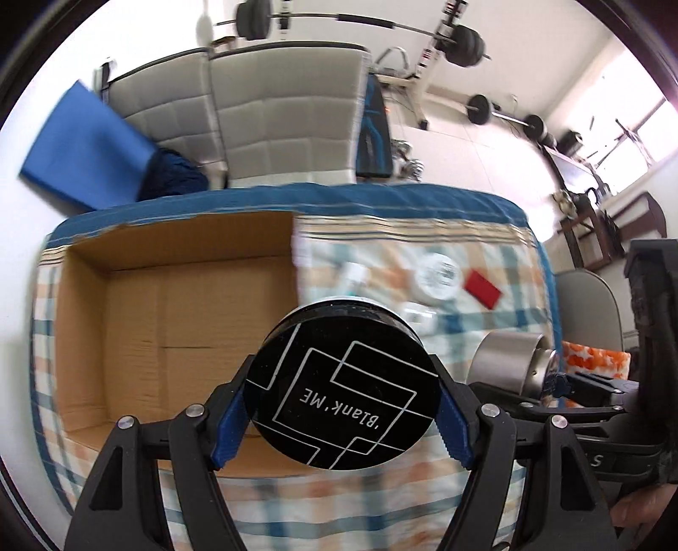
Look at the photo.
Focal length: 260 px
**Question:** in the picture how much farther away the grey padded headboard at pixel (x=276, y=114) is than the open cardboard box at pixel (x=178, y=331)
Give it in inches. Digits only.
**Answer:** 10.2

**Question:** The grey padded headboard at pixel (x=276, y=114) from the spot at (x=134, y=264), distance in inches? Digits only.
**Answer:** 20.3

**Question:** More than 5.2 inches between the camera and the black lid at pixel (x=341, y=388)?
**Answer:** no

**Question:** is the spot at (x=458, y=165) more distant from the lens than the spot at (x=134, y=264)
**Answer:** yes

